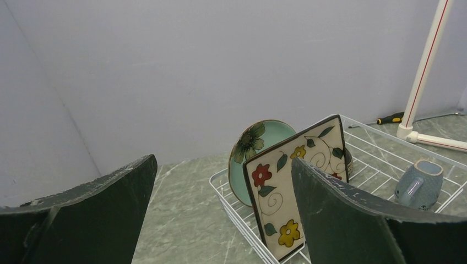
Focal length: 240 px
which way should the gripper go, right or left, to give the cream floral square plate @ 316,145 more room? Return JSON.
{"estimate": "left"}

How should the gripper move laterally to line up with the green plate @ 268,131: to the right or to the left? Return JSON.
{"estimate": "right"}

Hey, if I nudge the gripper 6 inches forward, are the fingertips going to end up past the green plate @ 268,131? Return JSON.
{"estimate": false}

